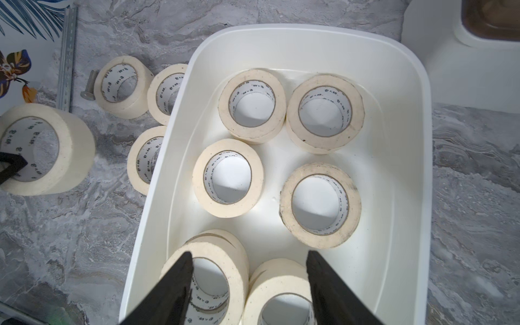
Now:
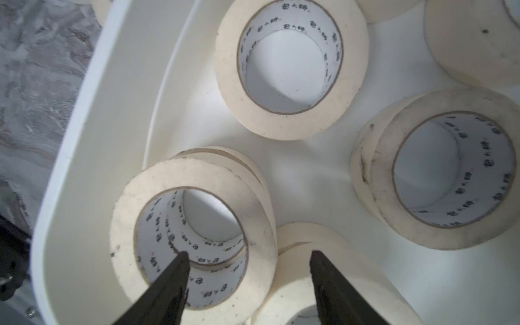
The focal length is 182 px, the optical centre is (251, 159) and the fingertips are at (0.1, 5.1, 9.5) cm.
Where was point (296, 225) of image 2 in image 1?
[264, 263]
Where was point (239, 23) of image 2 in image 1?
[201, 168]
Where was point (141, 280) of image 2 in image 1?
out of view
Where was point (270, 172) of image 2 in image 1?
[240, 235]
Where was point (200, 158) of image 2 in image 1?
[195, 241]
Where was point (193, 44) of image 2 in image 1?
[181, 183]
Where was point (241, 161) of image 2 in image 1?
[219, 235]
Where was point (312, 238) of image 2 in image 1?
[269, 266]
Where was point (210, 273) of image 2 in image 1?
[217, 313]
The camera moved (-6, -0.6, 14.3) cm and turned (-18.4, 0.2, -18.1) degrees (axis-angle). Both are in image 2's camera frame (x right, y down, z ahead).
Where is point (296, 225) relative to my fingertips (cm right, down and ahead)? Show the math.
In image 1: (264, 263)
Lens distortion: small
With the camera's turn undone = (264, 263) rotated by (18.4, -0.2, 18.1) degrees = (241, 195)
Disparity in x = 241 - 296 = -55 px
Pixels from centre = 241 - 251 = -10 px
Depth = (focal length * move right - pixels from centre * move ahead) / disparity = (182 * (-6) - (-10) * 14.3) / (-55) = (-1092 - (-143)) / (-55) = -949 / (-55) = 17.3 cm
Right of the camera ≈ 4.3 cm
Down from the camera ≈ 5.8 cm
From the fingertips = (right, down, depth) - fingertips = (4.3, 5.8, 17.3) - (0.1, 5.1, 9.5) = (4.2, 0.7, 7.8) cm
If I closed now, would that point be between the fingertips? no
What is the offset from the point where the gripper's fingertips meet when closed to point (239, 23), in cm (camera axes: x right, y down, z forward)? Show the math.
In image 1: (201, 168)
Lens distortion: small, but non-square pixels can throw off triangulation
Depth ≈ 14.6 cm
Right of the camera ≈ -1.0 cm
Down from the camera ≈ -10.1 cm
From the fingertips = (right, down, depth) - fingertips = (-1.0, -10.1, 14.6) - (0.1, 5.1, 9.5) = (-1.1, -15.2, 5.1) cm
If I closed now, would that point be between the fingertips? no
